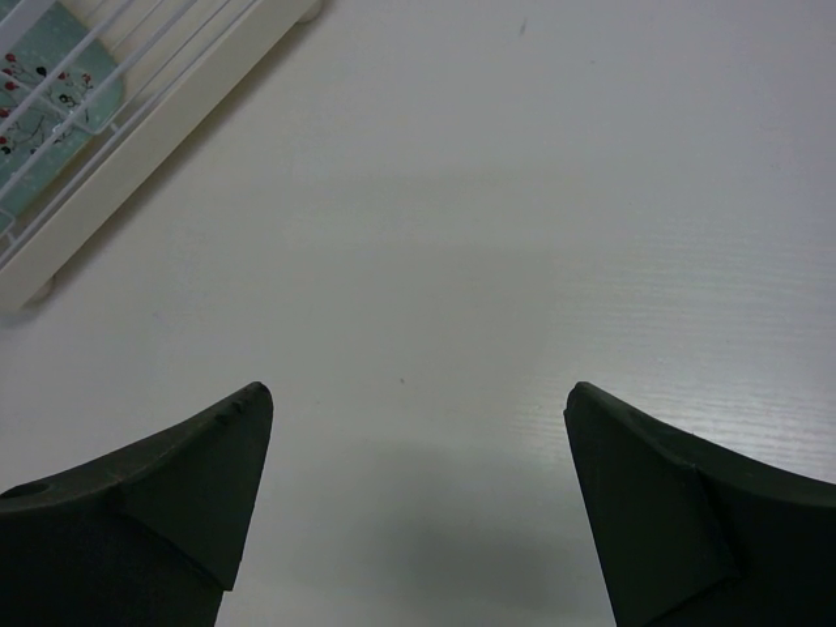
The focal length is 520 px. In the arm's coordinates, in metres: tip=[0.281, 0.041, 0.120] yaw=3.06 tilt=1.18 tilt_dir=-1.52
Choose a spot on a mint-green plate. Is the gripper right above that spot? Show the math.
Mint-green plate: pixel (56, 33)
Going straight down, the gripper lands at: (503, 437)
Offset right in the image: about -0.249 m
Offset up in the image: about 0.250 m
Image right, in the arm's axes = (cos(yaw), sin(yaw)) = (cos(3.06), sin(3.06)) = (-0.997, 0.082)
Image up, in the arm's axes = (-sin(yaw), cos(yaw)) = (-0.082, -0.997)
Move = offset right * image right + offset up * image up = -0.249 * (-0.997, 0.082) + 0.250 * (-0.082, -0.997) = (0.228, -0.270) m
Goal = tip + move = (0.281, 0.041) + (0.228, -0.270) = (0.509, -0.229) m
Length of the move = sqrt(0.228^2 + (-0.270)^2) = 0.353 m
Lined up (within 0.02 m)? 0.353 >= 0.02, so no
